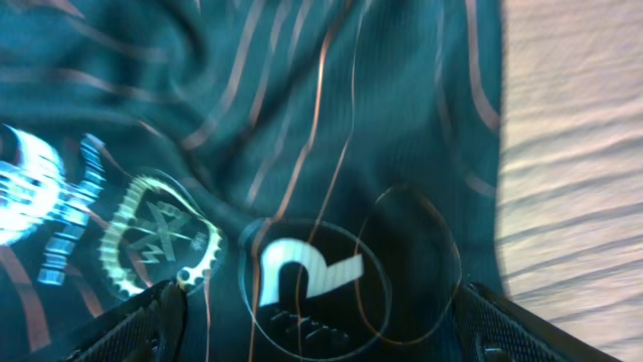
**Question:** Depth estimate for the round white logo at (x=300, y=282), please. (in inches) Round it. Write numbers in words.
**Answer:** Four inches

